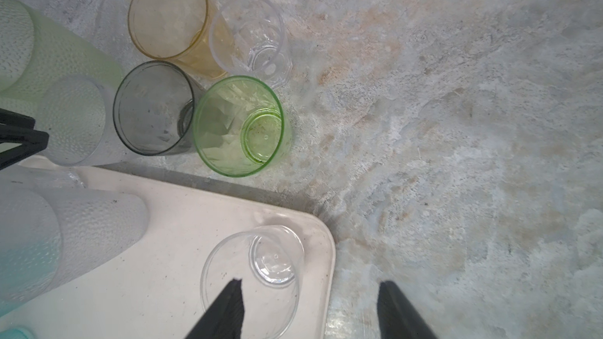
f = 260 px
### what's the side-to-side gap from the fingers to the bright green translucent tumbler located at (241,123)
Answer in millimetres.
From here, 70 mm left.

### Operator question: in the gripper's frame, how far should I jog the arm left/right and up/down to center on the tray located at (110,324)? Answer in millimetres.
You'd move 215 mm left and 202 mm down.

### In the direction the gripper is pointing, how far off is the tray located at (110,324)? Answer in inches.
4 in from the fingertips.

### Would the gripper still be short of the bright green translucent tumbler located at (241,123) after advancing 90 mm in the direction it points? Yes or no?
Yes

